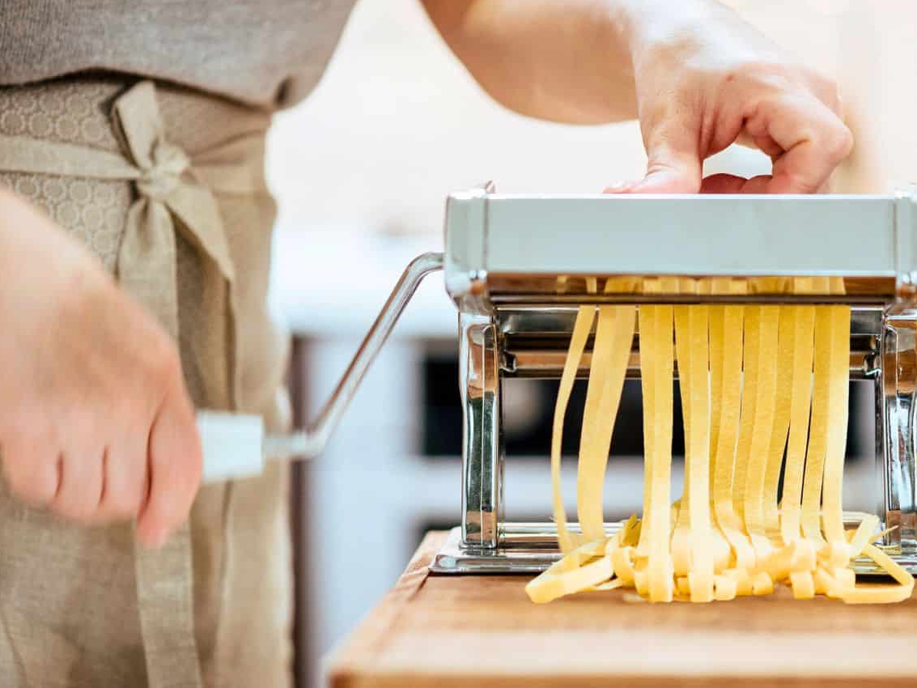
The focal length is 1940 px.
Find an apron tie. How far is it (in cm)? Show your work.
Pixel: (162, 209)
Endpoints: (141, 82), (177, 336)
Span in the image = √((177 - 141)² + (336 - 82)²) = 257 px
Real span ≈ 12.0 cm
Distance from the camera = focal length × real span / span in the image = 1940 × 12.0 / 257 = 90.6 cm
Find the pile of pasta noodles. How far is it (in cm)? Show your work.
Pixel: (726, 453)
Endpoints: (682, 280), (745, 593)
Span in the image = √((745 - 682)² + (593 - 280)²) = 319 px
Real span ≈ 13.0 cm
Distance from the camera = focal length × real span / span in the image = 1940 × 13.0 / 319 = 79.1 cm
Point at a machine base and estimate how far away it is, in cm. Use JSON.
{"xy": [542, 554], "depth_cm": 80.7}
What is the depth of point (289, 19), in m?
0.949
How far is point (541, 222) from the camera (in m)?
0.733
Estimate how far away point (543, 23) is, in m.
0.960
